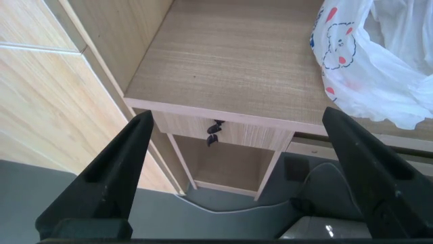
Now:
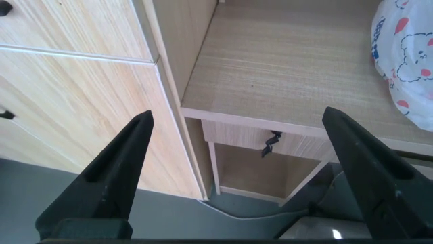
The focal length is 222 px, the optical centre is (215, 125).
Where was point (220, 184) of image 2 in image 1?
[195, 179]
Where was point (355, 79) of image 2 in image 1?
[295, 69]
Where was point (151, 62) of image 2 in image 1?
[77, 51]
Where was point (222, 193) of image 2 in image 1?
[199, 188]
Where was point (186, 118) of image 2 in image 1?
[134, 108]
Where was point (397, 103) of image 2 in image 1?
[326, 90]
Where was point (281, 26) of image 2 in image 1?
[231, 20]
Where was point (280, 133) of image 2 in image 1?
[222, 122]
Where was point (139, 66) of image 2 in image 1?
[68, 55]
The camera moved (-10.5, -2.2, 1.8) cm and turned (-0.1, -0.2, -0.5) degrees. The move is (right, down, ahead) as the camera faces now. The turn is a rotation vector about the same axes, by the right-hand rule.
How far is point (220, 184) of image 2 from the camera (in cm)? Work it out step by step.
Same point in image 1: (195, 179)
Lens distortion: small
Without the rotation = (195, 179) rotated by (0.1, 0.2, 0.5) degrees = (195, 178)
Disparity in x = 195 - 220 = -25 px
Pixels from centre = 195 - 215 = -20 px
Depth = (focal length * move right - pixels from centre * move ahead) / disparity = (222 * (-10.5) - (-20) * 1.8) / (-25) = (-2331 - (-36)) / (-25) = -2295 / (-25) = 91.8 cm
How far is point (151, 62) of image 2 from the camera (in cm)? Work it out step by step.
Same point in image 1: (77, 51)
Lens distortion: small
Without the rotation = (77, 51) rotated by (0.1, 0.2, 0.5) degrees = (79, 50)
Disparity in x = 79 - 151 = -72 px
Pixels from centre = 79 - 215 = -136 px
Depth = (focal length * move right - pixels from centre * move ahead) / disparity = (222 * (-10.5) - (-136) * 1.8) / (-72) = (-2331 - (-244.8)) / (-72) = -2086.2 / (-72) = 29.0 cm
